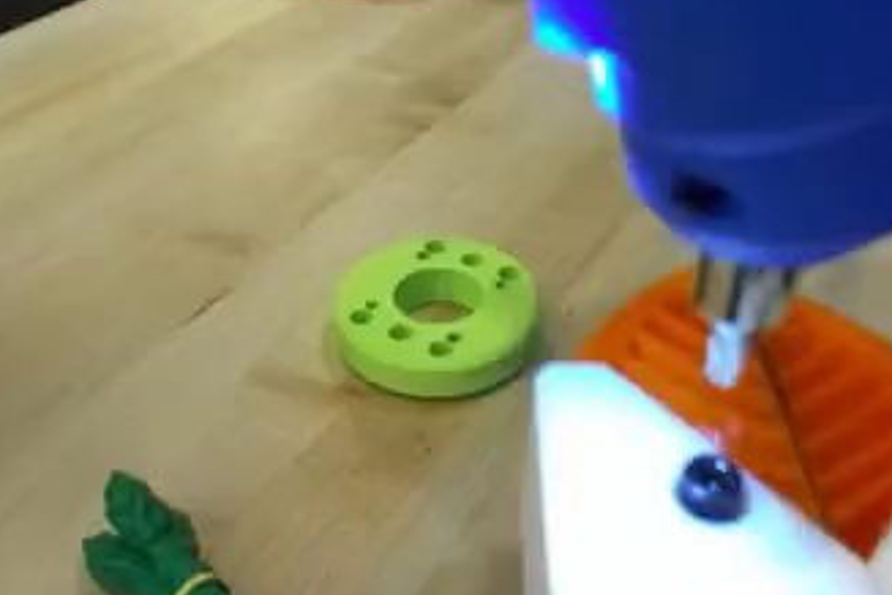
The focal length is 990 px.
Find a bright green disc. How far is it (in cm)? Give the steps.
Position in the image: (437, 296)
Opposite edges: (334, 317), (536, 317)
Size in the image = 536 − 334 = 202 px
Real size ≈ 8.4 cm
Distance = focal length × real size / size in the image = 990 × 8.4 / 202 = 41.2 cm
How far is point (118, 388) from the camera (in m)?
0.403
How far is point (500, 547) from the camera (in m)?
0.345
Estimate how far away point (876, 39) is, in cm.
7.9
